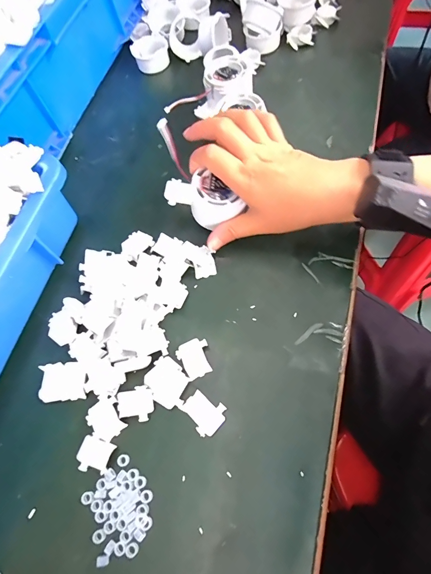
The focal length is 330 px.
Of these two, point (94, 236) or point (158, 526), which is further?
point (94, 236)

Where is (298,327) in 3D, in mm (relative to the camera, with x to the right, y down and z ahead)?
(78, 38, 306)

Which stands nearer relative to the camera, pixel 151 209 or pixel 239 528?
pixel 239 528

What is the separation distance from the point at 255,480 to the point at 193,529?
0.059 m

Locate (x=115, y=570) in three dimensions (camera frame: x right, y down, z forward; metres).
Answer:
(-0.075, 0.214, 0.247)

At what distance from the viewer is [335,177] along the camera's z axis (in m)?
0.284

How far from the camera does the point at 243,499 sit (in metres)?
0.257

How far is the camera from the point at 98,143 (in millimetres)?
450

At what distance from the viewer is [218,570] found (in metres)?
0.240

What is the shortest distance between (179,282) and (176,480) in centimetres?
17.4

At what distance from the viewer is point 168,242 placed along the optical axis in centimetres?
35.4

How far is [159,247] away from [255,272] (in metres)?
0.107

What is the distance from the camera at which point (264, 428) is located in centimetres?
27.5

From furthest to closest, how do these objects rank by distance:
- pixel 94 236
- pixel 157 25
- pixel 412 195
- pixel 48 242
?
1. pixel 157 25
2. pixel 94 236
3. pixel 48 242
4. pixel 412 195

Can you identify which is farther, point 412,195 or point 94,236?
point 94,236

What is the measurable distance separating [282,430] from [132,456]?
0.130 m

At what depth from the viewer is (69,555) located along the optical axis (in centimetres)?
25.7

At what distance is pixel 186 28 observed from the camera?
1.686 ft

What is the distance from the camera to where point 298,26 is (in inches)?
18.32

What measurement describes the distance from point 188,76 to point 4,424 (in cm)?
50.5

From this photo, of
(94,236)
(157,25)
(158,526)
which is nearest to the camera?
(158,526)

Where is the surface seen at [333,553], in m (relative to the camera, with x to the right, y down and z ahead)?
(0.146, 0.331, 0.407)

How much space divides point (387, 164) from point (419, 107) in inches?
23.77
